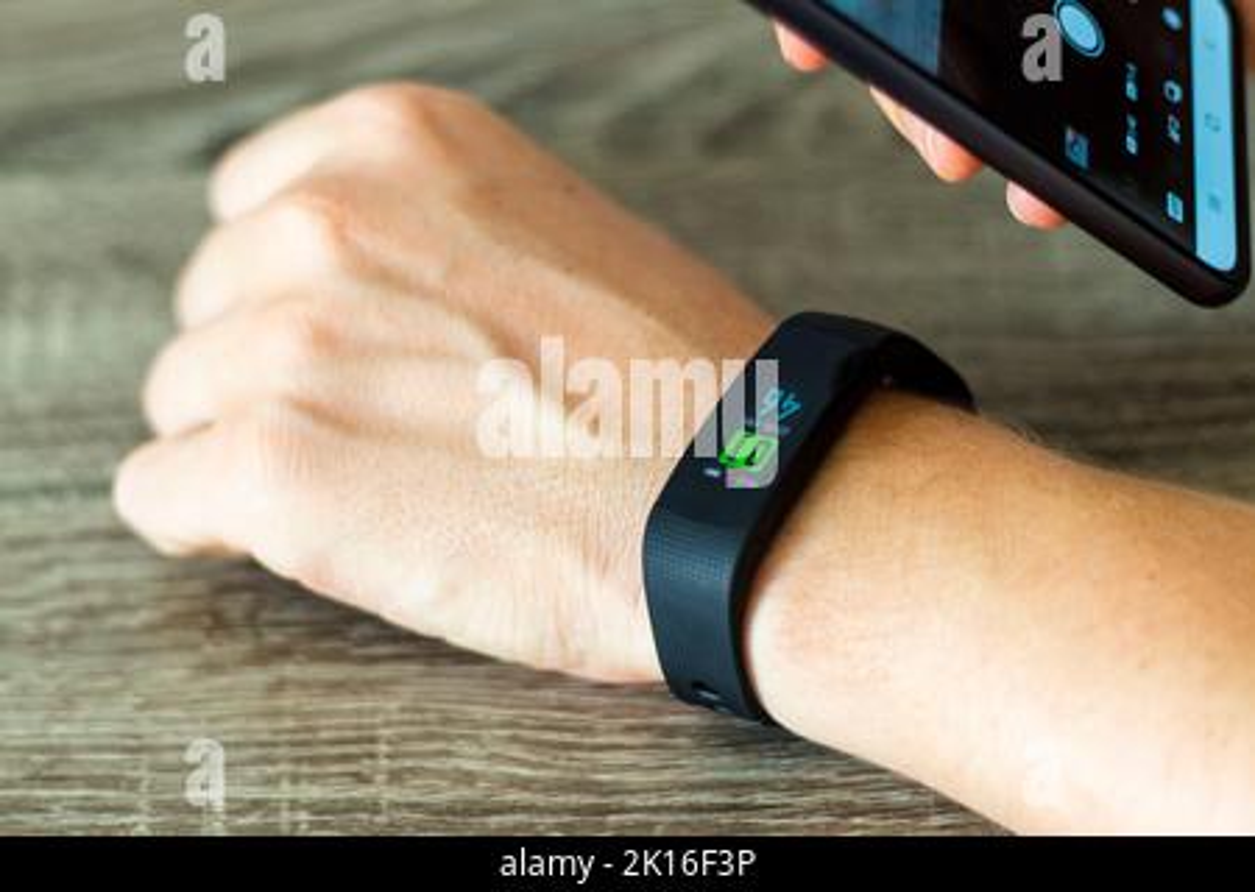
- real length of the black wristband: 2.5 in.
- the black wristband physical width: 0.7 in.
